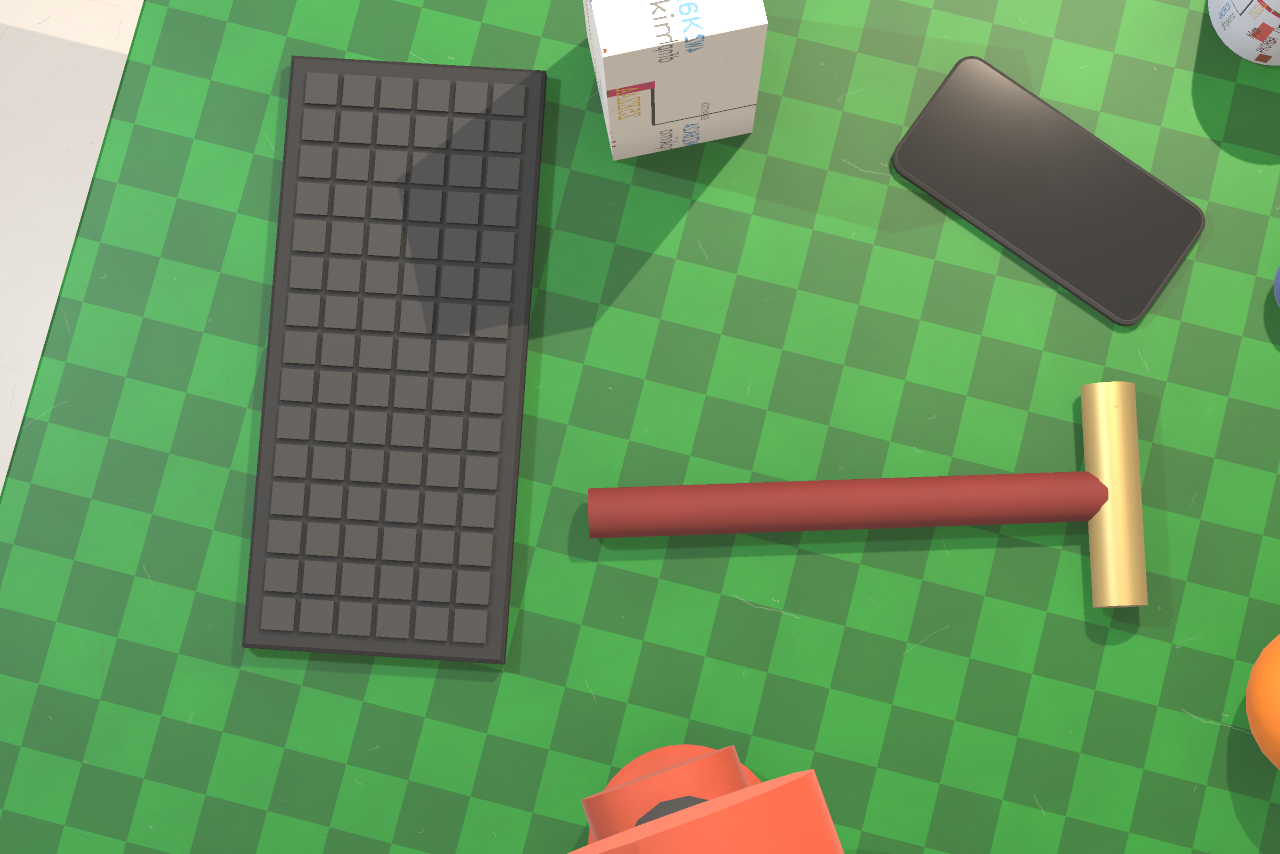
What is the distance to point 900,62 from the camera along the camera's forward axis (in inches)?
46.81

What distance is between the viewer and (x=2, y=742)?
3.783 ft

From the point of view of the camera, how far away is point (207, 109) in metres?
1.191

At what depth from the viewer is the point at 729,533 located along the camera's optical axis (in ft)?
3.765

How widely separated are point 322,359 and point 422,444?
66 mm

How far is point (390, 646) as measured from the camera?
1142 mm

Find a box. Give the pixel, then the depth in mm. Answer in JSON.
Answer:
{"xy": [675, 70], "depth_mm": 1040}

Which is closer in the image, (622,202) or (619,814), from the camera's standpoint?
(619,814)

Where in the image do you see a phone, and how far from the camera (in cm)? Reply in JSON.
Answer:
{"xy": [1048, 191], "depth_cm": 117.2}

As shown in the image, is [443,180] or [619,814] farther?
[443,180]

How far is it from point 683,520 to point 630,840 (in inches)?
24.49

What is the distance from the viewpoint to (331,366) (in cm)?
116.0

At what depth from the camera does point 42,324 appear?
1.795m

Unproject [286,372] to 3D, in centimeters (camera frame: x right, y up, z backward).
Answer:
(-17.6, 2.7, -115.7)

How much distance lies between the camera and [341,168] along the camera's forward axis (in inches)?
46.01

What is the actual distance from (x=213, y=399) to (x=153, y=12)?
205 millimetres

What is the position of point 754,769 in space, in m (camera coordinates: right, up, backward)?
(0.057, -0.169, -1.147)

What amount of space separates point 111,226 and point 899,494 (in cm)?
42.2
